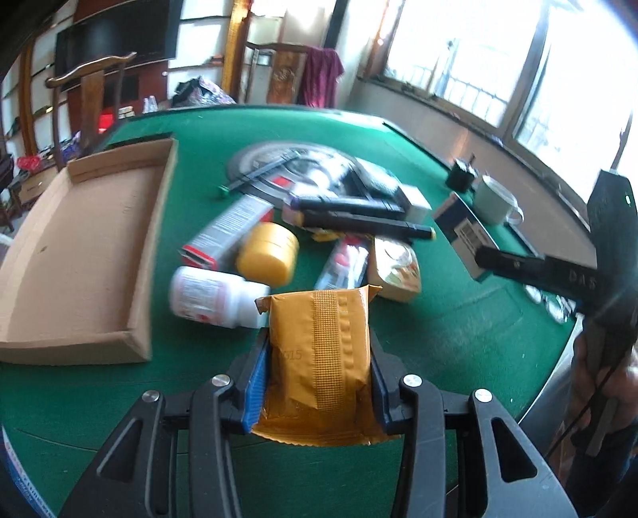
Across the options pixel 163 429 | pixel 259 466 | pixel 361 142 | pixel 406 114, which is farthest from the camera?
pixel 406 114

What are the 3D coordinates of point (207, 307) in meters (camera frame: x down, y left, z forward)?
(0.023, 0.066, 0.137)

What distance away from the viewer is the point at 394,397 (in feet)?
0.223

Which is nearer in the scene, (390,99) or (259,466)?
(259,466)

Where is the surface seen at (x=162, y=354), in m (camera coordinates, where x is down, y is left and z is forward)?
(0.059, 0.106, 0.137)

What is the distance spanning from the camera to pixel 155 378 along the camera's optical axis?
0.125 metres

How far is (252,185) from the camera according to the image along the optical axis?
0.283m

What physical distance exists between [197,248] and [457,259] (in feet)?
0.949

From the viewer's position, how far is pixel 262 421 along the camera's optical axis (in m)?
0.084

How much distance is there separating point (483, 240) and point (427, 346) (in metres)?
0.107

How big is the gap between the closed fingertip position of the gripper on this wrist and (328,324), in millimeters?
40

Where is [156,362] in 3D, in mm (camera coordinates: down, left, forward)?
(63, 109, 133)

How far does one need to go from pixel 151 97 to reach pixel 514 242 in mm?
2201

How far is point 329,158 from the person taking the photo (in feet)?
1.261

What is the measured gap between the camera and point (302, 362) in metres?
0.088

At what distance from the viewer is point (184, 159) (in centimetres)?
30.8

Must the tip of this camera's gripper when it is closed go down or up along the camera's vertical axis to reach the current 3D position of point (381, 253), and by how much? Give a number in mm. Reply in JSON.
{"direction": "up", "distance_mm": 49}

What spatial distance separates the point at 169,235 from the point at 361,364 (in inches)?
8.35

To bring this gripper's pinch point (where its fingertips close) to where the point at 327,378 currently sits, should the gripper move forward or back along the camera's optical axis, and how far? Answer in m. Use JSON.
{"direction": "back", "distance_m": 0.046}

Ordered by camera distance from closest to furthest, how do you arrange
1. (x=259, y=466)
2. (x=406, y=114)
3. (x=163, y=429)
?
(x=163, y=429) → (x=259, y=466) → (x=406, y=114)

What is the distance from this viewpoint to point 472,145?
99.8 centimetres

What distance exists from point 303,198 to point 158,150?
236 mm

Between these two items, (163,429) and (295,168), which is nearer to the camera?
(163,429)

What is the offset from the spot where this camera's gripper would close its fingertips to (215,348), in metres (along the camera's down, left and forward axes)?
(0.020, 0.069, 0.021)

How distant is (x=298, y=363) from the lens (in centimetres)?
8.8

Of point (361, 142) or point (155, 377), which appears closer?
point (155, 377)

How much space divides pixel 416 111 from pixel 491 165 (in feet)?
2.158
